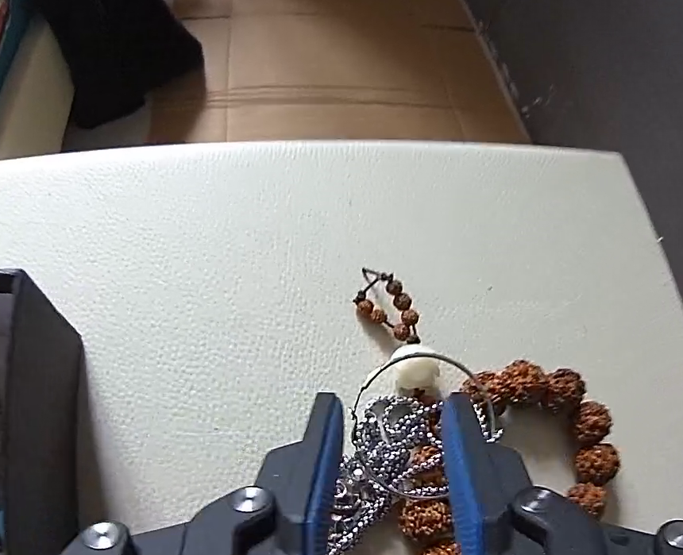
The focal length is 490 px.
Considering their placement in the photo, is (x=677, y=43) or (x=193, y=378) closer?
(x=193, y=378)

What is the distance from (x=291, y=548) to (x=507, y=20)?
3.503 feet

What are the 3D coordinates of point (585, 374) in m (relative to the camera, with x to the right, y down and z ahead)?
(0.106, 0.043, 0.191)

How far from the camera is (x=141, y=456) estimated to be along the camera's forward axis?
0.15m

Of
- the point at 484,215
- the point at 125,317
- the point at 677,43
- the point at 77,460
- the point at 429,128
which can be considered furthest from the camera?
the point at 429,128

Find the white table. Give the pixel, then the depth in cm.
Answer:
[227,268], 18.7 cm

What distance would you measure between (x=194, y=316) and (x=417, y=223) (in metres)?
0.10

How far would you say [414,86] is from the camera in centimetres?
88.2

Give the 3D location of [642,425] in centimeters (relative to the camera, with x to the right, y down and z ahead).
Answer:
(13.5, 6.8, 18.4)

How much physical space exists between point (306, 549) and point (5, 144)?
51.0cm

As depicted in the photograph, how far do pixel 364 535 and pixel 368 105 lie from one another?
79.2cm

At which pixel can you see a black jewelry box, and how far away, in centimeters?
(49,417), 12.6 centimeters

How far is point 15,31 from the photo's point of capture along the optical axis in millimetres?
410

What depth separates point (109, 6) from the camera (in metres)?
0.53

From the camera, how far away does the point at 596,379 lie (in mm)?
191

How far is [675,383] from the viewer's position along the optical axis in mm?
194

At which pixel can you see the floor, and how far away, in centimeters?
(322,62), 87.0 centimeters

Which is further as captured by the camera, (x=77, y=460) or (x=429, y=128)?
(x=429, y=128)

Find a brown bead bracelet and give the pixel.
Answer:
(576,426)

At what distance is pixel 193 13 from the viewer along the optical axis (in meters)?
0.88

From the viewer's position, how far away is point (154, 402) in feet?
0.53

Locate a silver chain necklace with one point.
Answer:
(385, 466)
